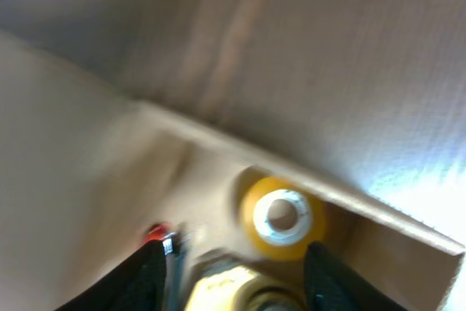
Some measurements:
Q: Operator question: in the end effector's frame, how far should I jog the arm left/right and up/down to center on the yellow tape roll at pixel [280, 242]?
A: 3.4 centimeters to the right and 6.8 centimeters down
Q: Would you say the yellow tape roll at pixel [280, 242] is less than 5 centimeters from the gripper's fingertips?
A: no
